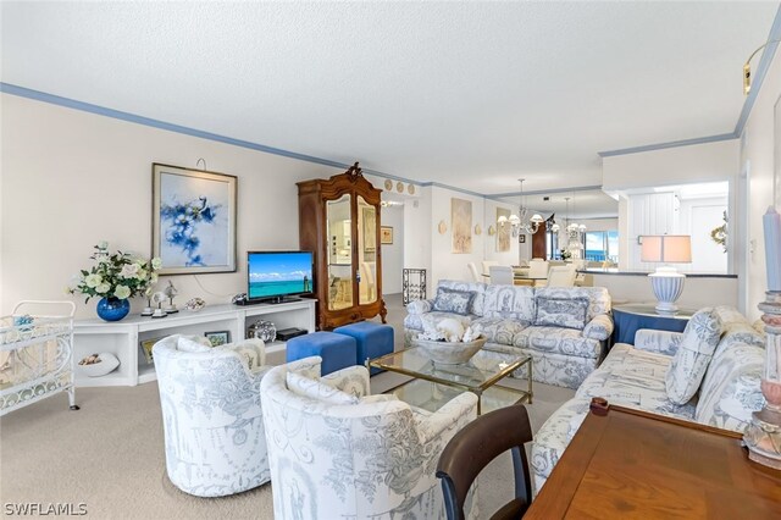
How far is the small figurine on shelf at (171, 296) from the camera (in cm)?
399.0
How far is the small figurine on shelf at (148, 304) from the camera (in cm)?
389.5
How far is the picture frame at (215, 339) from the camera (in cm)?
427.7
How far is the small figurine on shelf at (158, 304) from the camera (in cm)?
383.4
